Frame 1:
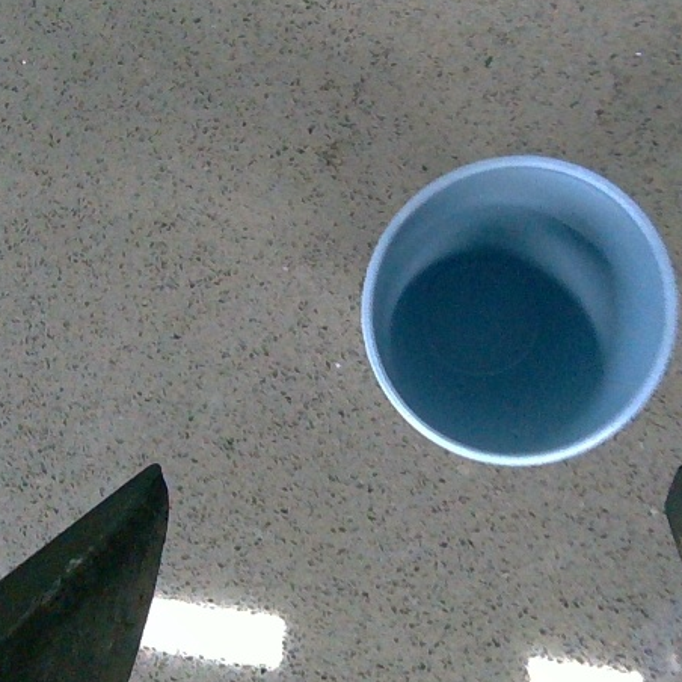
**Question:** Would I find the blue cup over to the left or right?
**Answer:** right

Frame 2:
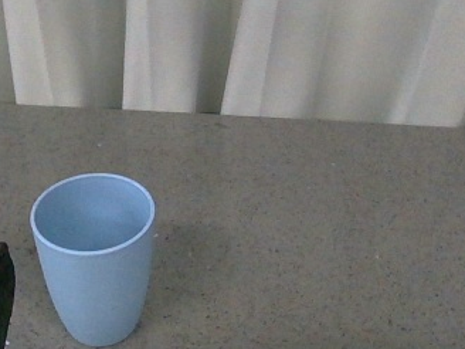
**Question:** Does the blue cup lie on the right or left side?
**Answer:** left

